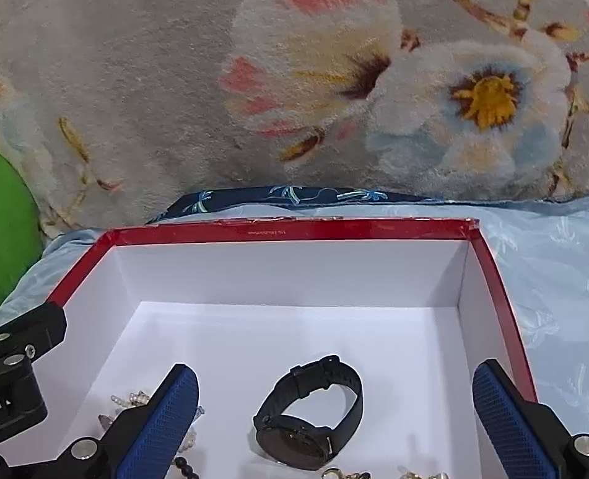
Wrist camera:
Estimate the extra distance from the camera to the surface at [579, 272] compared with the surface at [527, 403]. Tell me briefly.

Just about 220 millimetres.

does the camera sit more than 90 millimetres from the red box at [498, 285]

yes

What is the Euclidean distance between the red box at [498, 285] and the surface at [127, 339]? Tell me briefly.

Just about 322 millimetres.

The surface at [127, 339] — depth? Tell me briefly.

The camera is 339 millimetres from the surface at [127, 339].

How do the surface at [287, 307] and the surface at [64, 352] compare, which is closer to the camera? Tell me briefly.

It's the surface at [64, 352].

How much distance separates the camera from the surface at [135, 277]? Tell me briefly.

Approximately 361 millimetres.

If you measured straight from the surface at [527, 403] to the surface at [420, 268] with a ruler, what would you get? Tell me briefly.

approx 223 millimetres

At what distance from the camera does the surface at [420, 268] appear? Tell me briefly.

294 millimetres or so.

